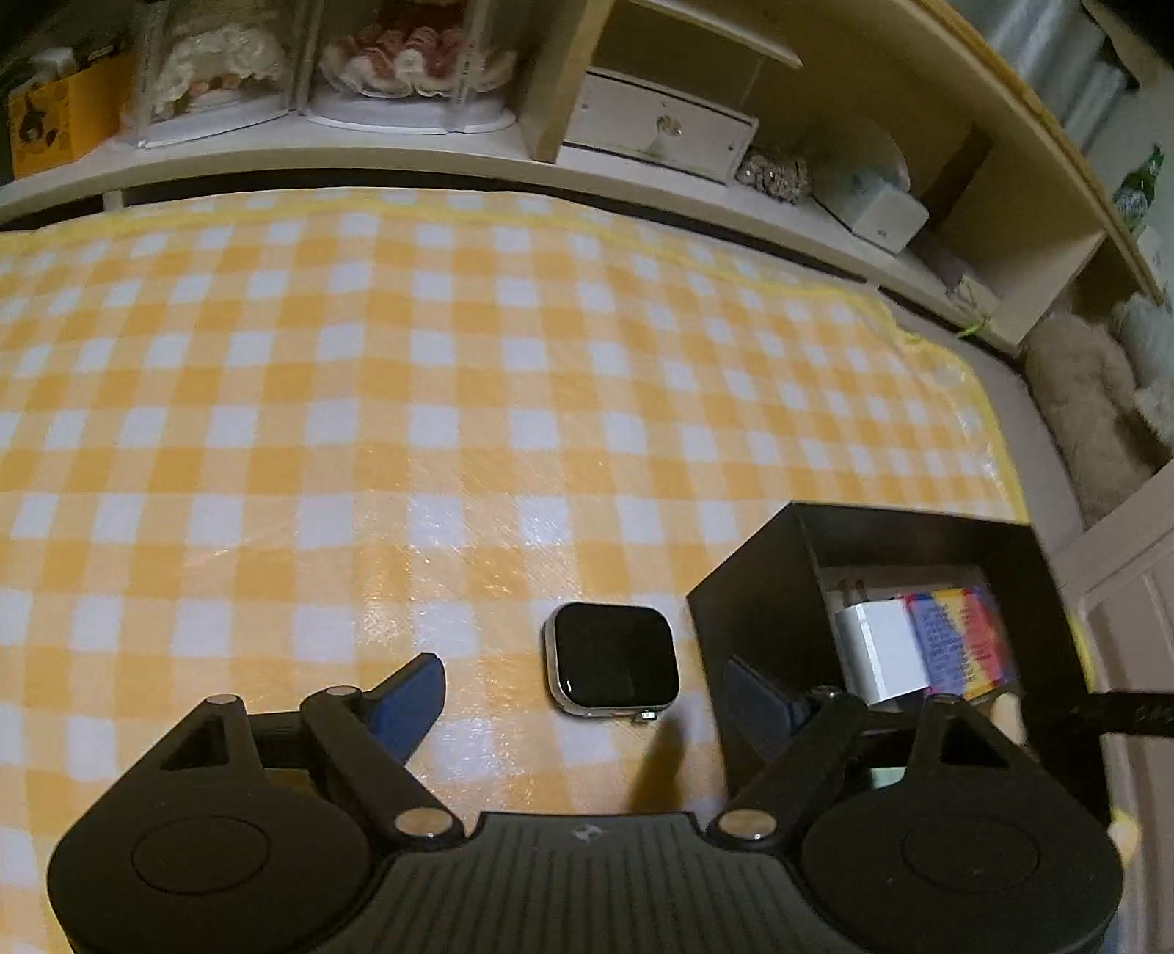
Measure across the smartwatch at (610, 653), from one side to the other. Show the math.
Actual span ≈ 3.7 cm
Opposite edges: (606, 717), (614, 605)
Span in pixels = √((614 − 606)² + (717 − 605)²) = 112 px
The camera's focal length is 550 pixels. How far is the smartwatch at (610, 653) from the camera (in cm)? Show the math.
Depth = focal length × actual span ÷ span in pixels = 550 × 3.7 ÷ 112 = 18.2 cm
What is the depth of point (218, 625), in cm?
13.6
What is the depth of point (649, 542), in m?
0.208
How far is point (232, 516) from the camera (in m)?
0.154
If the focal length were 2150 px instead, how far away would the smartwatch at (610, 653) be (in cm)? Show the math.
Depth = focal length × actual span ÷ span in pixels = 2150 × 3.7 ÷ 112 = 71.0 cm
